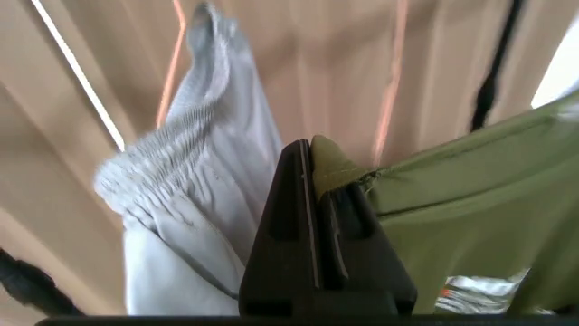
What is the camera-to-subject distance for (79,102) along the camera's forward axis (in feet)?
1.407

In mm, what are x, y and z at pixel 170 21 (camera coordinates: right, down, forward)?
(-168, -204, 424)

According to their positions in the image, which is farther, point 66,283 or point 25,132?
point 66,283

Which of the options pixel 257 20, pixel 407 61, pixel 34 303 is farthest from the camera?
pixel 407 61

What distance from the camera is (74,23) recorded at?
1.245 feet

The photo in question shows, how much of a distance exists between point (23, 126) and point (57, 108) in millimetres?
55

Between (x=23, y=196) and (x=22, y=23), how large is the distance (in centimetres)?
27.7

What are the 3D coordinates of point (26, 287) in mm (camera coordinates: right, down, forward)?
(-288, 139, 322)

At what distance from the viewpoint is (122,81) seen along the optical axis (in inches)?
17.29

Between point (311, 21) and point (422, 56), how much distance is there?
0.301m

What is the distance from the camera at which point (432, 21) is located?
2.036 feet

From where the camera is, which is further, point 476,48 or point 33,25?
point 476,48

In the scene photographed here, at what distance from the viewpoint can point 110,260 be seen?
24.64 inches

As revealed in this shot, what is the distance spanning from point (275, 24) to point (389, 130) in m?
0.415

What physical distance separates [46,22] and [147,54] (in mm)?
119

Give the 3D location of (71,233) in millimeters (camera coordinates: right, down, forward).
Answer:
(-407, 135, 549)

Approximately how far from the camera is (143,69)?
443mm

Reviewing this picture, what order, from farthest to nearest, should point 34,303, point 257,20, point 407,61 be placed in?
point 407,61, point 257,20, point 34,303

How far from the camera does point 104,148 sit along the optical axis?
18.74 inches

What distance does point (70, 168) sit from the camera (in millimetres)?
477

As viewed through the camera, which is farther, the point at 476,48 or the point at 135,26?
the point at 476,48

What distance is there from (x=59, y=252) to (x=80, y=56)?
38.4 centimetres

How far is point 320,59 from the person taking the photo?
0.562 m
